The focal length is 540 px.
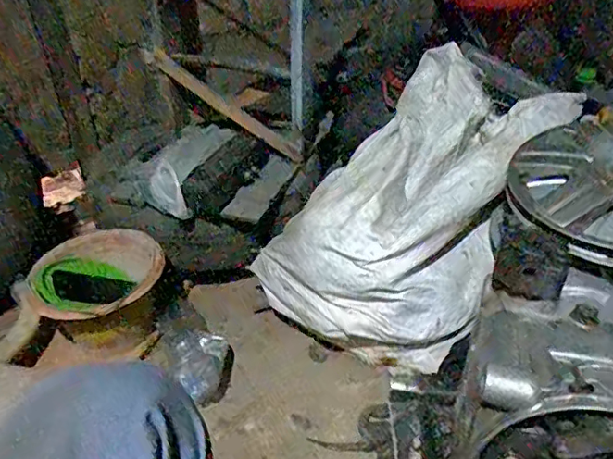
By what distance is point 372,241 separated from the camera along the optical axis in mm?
885

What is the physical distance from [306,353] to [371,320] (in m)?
0.185

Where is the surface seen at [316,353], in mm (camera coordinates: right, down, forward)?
(19, 242, 1046)

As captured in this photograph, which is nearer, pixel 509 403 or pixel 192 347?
pixel 509 403

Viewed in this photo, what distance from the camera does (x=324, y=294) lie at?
0.955 m

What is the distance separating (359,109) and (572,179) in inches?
18.35

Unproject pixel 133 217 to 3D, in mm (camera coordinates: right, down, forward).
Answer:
(-340, -25, 1058)

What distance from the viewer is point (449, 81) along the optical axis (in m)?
1.005

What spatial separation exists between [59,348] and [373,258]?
556 millimetres

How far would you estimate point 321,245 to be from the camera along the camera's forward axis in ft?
3.076

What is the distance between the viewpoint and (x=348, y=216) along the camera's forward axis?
91.6cm

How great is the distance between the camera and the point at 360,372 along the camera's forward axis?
3.316 feet

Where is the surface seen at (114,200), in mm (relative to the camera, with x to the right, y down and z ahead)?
(-369, -56, 1033)

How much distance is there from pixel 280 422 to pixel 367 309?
0.244 metres

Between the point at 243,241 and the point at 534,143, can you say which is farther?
the point at 243,241

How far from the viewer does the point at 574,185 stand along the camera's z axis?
0.813m

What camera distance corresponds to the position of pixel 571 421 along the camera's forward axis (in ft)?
0.954

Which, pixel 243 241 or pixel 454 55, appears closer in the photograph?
pixel 454 55

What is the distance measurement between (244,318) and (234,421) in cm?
23.6

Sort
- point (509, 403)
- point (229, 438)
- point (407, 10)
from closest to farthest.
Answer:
point (509, 403)
point (229, 438)
point (407, 10)

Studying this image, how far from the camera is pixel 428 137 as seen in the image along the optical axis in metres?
0.995

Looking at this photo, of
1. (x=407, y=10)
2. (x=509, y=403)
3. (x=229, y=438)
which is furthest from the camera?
(x=407, y=10)

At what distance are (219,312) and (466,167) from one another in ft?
1.871
